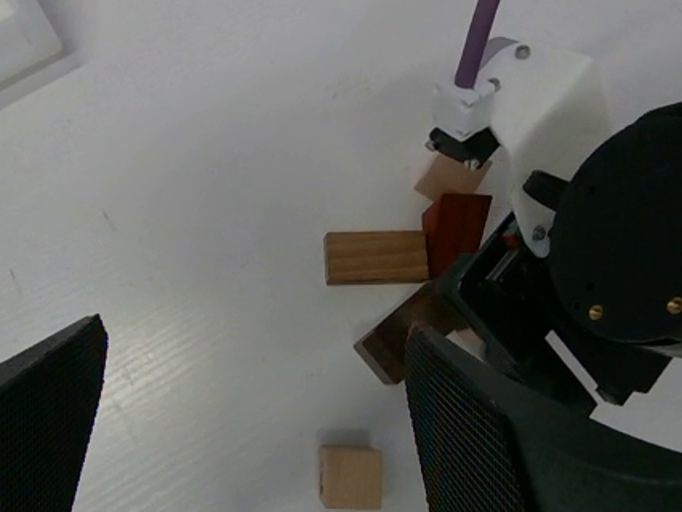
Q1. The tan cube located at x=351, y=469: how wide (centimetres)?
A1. ~3.2 centimetres

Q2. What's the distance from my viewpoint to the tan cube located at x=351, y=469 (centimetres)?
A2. ~32.7 centimetres

